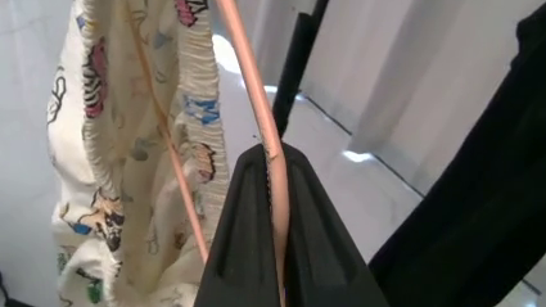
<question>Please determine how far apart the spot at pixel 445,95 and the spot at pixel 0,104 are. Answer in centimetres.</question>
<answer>156 centimetres</answer>
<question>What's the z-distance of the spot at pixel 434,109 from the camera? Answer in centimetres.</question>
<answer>150 centimetres</answer>
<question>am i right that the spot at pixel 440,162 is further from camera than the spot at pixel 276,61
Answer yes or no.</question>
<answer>no</answer>
